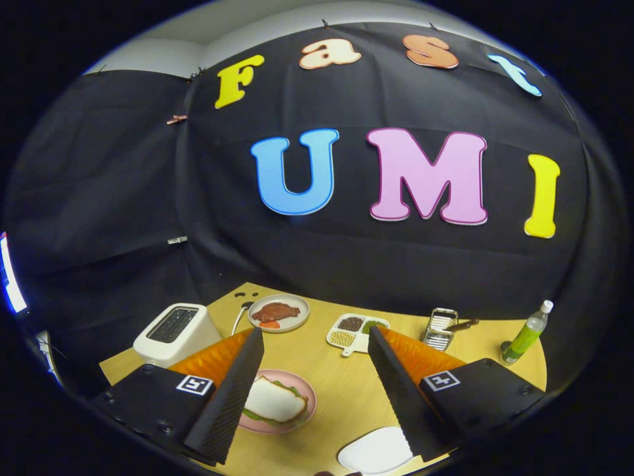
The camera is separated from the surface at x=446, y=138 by 0.448 meters.
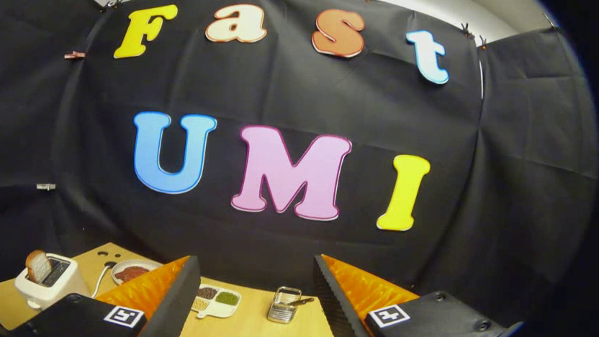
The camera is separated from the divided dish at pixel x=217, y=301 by 0.563 meters.
